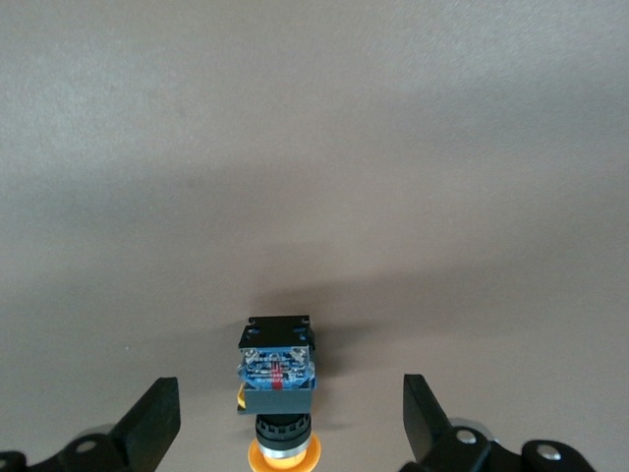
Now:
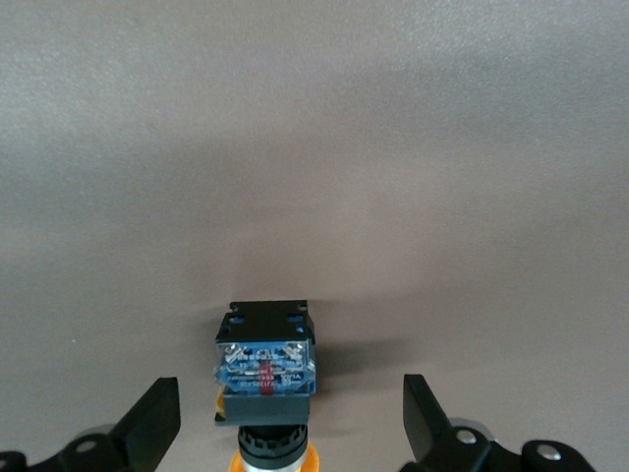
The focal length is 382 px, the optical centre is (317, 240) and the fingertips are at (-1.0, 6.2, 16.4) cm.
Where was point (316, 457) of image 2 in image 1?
[318, 443]
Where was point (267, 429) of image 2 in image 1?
[278, 417]
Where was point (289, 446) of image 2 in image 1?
[295, 432]
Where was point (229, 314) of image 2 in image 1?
[248, 326]
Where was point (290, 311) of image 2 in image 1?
[295, 324]
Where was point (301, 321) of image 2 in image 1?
[304, 331]
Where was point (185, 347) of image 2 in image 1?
[213, 350]
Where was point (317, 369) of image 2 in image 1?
[316, 368]
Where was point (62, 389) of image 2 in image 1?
[115, 387]
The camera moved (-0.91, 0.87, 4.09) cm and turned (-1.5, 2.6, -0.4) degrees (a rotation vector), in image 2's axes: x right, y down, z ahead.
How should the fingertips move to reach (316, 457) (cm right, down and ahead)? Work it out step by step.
Same point in image 1: (318, 443)
Lens distortion: small
Corrected for the turn = (318, 443) rotated by (1.5, -2.6, 0.4) degrees = (299, 430)
Parallax in y = 430 - 457 = -27 px
Pixels from centre = 430 - 240 = 190 px
Depth = (focal length * move down - pixels from centre * move ahead) / parallax = (382 * 0.87 - 190 * 4.09) / (-27) = (332.34 - 777.1) / (-27) = -444.76 / (-27) = 16.5 cm
Right of the camera = (x - centre x) * depth / focal length = (316 - 317) * 16.5 / 382 = 0.0 cm
Down from the camera = (y - centre y) * depth / focal length = (457 - 240) * 16.5 / 382 = 9.4 cm
From the fingertips = (right, down, depth) - fingertips = (0.0, 9.4, 16.5) - (-1.0, 6.2, 16.4) = (1.0, 3.2, 0.1) cm
Is that point where the fingertips would close? no
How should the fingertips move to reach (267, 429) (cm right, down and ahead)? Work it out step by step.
Same point in image 1: (278, 417)
Lens distortion: small
Corrected for the turn = (278, 417) rotated by (1.5, -2.6, 0.4) degrees = (260, 406)
Parallax in y = 406 - 429 = -23 px
Pixels from centre = 406 - 240 = 166 px
Depth = (focal length * move down - pixels from centre * move ahead) / parallax = (382 * 0.87 - 166 * 4.09) / (-23) = (332.34 - 678.94) / (-23) = -346.6 / (-23) = 15.1 cm
Right of the camera = (x - centre x) * depth / focal length = (267 - 317) * 15.1 / 382 = -2.0 cm
Down from the camera = (y - centre y) * depth / focal length = (429 - 240) * 15.1 / 382 = 7.5 cm
From the fingertips = (right, down, depth) - fingertips = (-2.0, 7.5, 15.1) - (-1.0, 6.2, 16.4) = (-1.0, 1.3, -1.3) cm
Is that point where the fingertips would close? maybe
